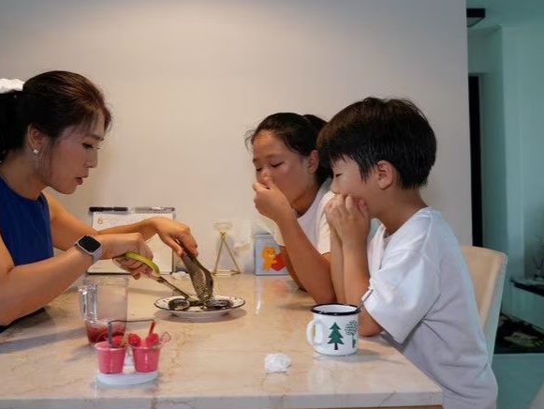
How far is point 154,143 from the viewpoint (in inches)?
83.8

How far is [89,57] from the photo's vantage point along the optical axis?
2106 mm

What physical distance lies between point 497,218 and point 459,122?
3.67 meters

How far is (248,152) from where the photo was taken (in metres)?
2.15

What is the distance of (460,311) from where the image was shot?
111 cm

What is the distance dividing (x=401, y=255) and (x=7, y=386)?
68 centimetres

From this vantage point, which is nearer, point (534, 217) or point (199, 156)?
point (199, 156)

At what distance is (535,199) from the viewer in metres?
5.59

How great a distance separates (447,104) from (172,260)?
3.80ft

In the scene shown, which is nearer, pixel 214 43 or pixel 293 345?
pixel 293 345

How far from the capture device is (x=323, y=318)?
3.19 feet

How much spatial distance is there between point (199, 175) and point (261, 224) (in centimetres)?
30

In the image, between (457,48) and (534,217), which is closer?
(457,48)

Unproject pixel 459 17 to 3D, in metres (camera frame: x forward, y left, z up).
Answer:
(2.18, -0.69, 0.70)

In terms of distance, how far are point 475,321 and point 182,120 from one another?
1342 mm

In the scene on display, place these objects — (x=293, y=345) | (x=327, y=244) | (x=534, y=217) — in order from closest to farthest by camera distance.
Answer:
(x=293, y=345)
(x=327, y=244)
(x=534, y=217)

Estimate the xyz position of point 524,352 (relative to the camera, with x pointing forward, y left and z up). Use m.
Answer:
(3.94, -1.63, -0.95)

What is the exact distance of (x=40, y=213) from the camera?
55.6 inches

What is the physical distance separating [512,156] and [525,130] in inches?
13.3

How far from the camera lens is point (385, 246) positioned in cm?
129

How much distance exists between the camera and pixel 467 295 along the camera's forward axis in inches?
43.9

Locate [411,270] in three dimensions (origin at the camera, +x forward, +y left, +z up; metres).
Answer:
(1.07, -0.25, -0.12)

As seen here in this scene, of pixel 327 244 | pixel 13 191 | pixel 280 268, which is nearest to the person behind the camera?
pixel 13 191
